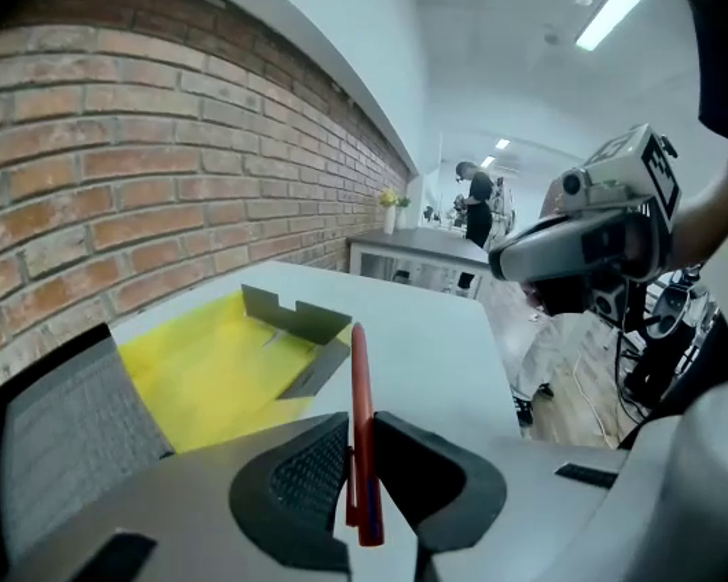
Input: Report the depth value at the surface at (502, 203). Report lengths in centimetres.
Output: 226.0
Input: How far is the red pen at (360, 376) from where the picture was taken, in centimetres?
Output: 11.9
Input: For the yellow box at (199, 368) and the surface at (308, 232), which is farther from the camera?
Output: surface at (308, 232)
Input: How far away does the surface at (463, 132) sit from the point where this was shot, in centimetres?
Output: 344.1
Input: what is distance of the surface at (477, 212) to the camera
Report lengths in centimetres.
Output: 210.7
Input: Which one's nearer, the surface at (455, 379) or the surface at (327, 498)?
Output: surface at (327, 498)
